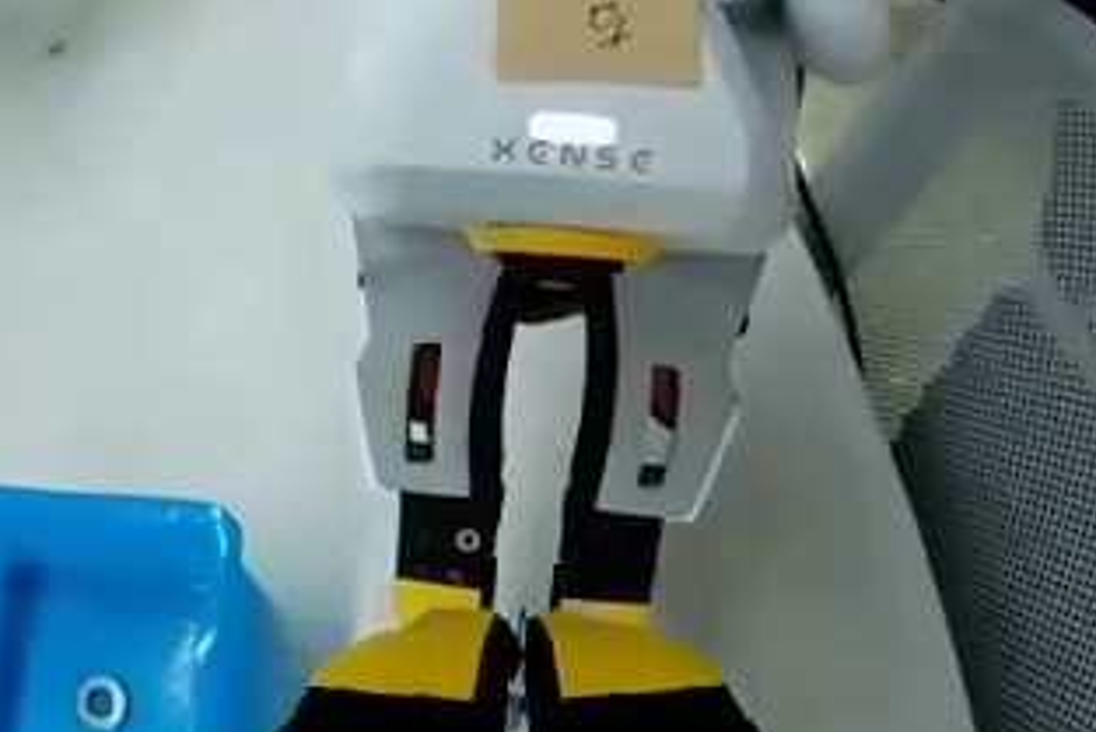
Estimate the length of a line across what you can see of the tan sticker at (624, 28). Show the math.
Actual span ~ 2.5 cm
Endpoints: (499, 25), (699, 30)
Span in the image = sqrt((699 - 499)**2 + (30 - 25)**2) = 200 px
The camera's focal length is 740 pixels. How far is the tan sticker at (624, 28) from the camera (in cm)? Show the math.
Depth = focal length * actual span / span in the image = 740 * 2.5 / 200 = 9.2 cm
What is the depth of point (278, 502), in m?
0.24
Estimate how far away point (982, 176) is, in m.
0.28
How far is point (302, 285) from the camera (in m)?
0.31
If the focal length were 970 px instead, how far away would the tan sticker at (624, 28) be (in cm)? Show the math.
Depth = focal length * actual span / span in the image = 970 * 2.5 / 200 = 12.1 cm
